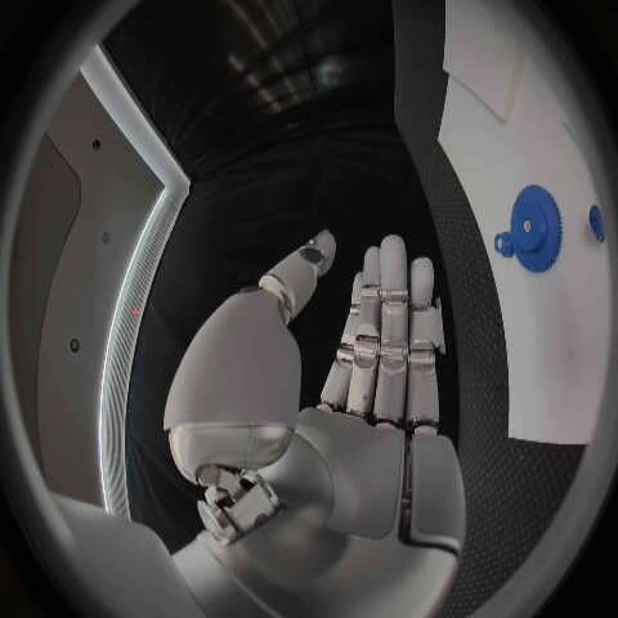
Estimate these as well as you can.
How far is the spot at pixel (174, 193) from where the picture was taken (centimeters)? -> 113.4 centimeters
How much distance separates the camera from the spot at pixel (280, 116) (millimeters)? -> 871 millimeters
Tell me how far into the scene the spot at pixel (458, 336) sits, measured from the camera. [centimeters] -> 22.5 centimeters
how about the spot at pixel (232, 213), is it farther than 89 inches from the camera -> No
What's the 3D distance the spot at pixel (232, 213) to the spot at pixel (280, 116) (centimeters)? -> 62.3 centimeters
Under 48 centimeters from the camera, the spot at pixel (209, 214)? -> No
